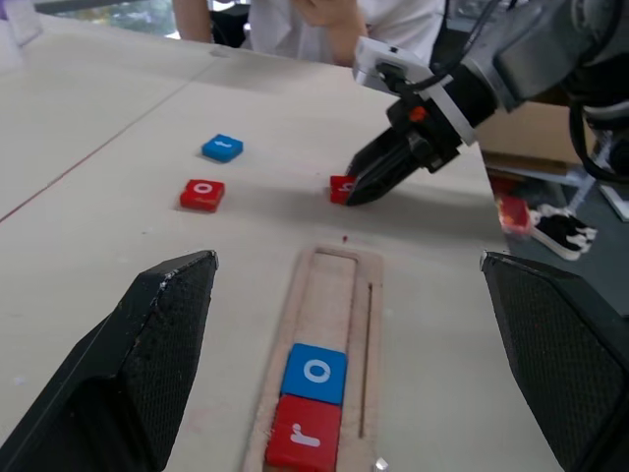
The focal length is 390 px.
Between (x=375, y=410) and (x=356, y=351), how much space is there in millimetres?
35

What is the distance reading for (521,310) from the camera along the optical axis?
0.274 feet

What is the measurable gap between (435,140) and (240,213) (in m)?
0.161

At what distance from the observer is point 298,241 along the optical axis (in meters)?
0.289

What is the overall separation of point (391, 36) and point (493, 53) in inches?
19.69

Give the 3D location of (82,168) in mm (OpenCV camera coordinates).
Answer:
(-194, -60, 322)

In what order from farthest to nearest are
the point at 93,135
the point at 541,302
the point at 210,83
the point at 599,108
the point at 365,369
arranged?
the point at 210,83, the point at 93,135, the point at 599,108, the point at 365,369, the point at 541,302

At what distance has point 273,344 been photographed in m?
0.219

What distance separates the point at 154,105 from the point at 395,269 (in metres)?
0.332

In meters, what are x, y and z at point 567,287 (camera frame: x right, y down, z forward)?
(0.048, 0.009, 0.073)

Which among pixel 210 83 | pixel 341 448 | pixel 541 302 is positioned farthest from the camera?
pixel 210 83

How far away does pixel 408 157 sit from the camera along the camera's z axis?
0.306 meters

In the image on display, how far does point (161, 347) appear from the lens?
6.9 cm

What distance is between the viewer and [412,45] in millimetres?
725

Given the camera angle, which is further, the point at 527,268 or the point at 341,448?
the point at 341,448

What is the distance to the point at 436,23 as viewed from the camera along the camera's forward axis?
28.23 inches

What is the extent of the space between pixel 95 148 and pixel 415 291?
302 mm

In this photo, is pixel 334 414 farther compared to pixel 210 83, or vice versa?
pixel 210 83

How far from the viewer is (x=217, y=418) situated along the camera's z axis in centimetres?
18.3

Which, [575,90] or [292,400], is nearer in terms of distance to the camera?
[292,400]

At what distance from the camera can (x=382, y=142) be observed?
1.102 feet

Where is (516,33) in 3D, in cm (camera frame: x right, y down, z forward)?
(14.1, -14.4, 26.6)

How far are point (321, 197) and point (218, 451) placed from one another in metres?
0.218
